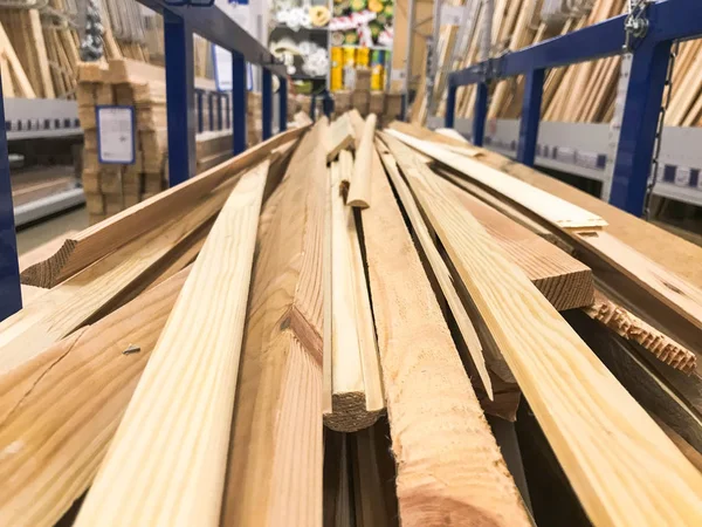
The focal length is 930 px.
Checking: how far is the surface at column 69, row 348 from my camera right now? Answer: 2.72 m or so.
I need to know which is nearer the camera, the wooden plank at column 143, row 217 or the surface at column 290, row 354. Answer: The surface at column 290, row 354 is the nearer one.
From where this photo was taken, how far away is the surface at column 652, row 33? Answer: 3.95 m.
Tell me the distance from the camera to the surface at column 2, row 433. Answer: I'd estimate 2.50 m.
What distance separates the wooden plank at column 143, row 217 from the surface at column 69, row 348? Answer: Best guess: 0.86 m.
What distance separates the surface at column 290, row 354 from the surface at column 652, row 33? Answer: That's roughly 2.27 m.
